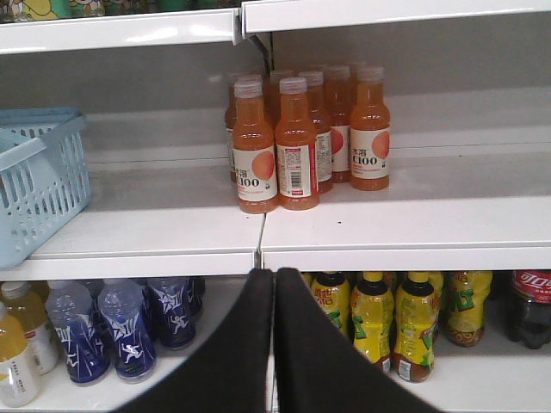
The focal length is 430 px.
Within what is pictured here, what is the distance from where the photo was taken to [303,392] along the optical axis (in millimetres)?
62

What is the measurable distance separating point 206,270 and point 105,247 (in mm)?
149

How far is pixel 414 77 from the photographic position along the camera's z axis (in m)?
0.790

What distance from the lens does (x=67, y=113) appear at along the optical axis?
697 mm

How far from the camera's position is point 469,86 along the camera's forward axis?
2.581 ft

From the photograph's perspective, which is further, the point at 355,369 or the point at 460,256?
the point at 460,256

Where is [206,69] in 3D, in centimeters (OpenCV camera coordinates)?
(-12.7, -23.7, 81.1)

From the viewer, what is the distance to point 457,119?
810mm

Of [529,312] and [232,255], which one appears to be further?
[529,312]

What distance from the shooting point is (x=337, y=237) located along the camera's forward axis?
576mm

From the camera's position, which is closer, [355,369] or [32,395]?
[355,369]

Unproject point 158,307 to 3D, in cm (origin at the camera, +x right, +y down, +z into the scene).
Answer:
(-20.8, 20.8, 78.0)

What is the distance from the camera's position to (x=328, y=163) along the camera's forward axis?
701 millimetres

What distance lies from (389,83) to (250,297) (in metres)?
0.774

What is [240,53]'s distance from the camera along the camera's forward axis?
2.614 ft

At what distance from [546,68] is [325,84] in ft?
1.345

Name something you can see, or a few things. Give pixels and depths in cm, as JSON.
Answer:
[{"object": "dark cola bottle", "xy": [529, 305], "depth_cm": 71.6}]

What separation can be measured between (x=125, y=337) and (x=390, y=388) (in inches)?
28.93
